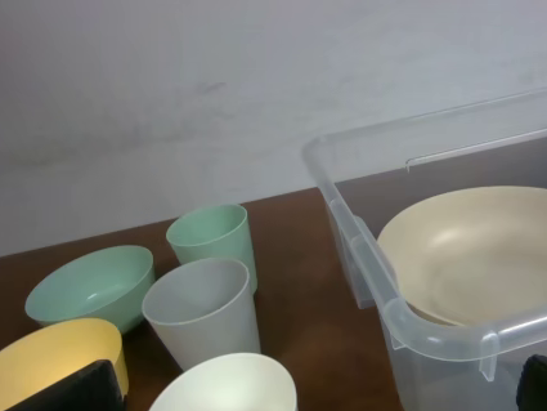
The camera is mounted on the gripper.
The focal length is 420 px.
> Which sideways move, left or right, gets the gripper away from the white cup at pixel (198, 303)?
right
> The yellow bowl at pixel (67, 345) is the destination. Which way should the white cup be pushed: left or right?
left
